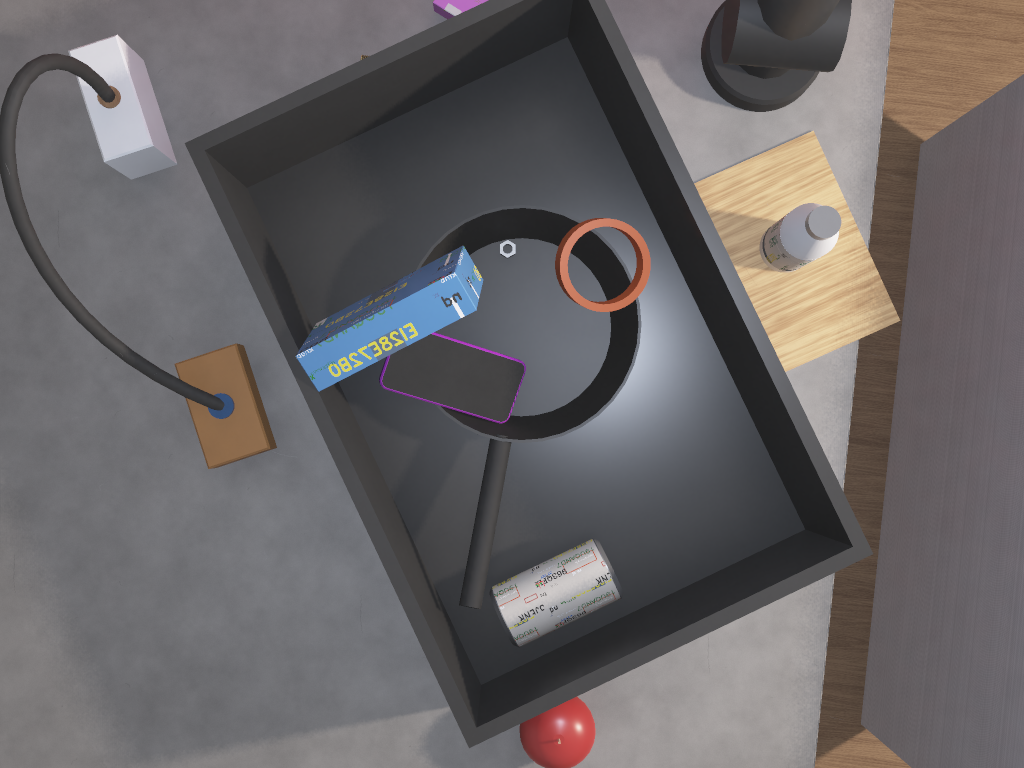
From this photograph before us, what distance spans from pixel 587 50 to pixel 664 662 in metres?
0.629

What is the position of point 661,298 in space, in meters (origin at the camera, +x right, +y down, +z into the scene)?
(0.156, -0.089, 1.203)

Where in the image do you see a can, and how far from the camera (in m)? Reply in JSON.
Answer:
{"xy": [555, 593], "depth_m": 1.127}

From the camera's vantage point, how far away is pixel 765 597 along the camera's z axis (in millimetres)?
1027

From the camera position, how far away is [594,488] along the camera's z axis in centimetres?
119.6

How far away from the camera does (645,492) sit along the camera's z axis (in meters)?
1.196

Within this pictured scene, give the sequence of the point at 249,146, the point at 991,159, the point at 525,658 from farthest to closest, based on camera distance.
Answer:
the point at 991,159 → the point at 525,658 → the point at 249,146

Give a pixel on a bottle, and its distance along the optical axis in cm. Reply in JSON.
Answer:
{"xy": [800, 237], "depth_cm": 107.9}

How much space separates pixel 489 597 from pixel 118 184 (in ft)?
1.909

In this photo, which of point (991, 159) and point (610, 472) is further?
point (991, 159)

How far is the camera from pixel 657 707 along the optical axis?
1.192 meters

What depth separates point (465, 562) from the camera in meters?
1.194

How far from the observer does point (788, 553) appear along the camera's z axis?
112.2 centimetres

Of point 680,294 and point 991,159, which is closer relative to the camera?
point 680,294

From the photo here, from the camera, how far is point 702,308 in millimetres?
1184

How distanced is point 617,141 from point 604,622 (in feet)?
1.648

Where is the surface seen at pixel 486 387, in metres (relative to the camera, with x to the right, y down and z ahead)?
(-0.026, 0.004, 1.160)

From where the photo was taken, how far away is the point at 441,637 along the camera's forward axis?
107.0 cm

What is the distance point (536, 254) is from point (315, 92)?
0.947 feet
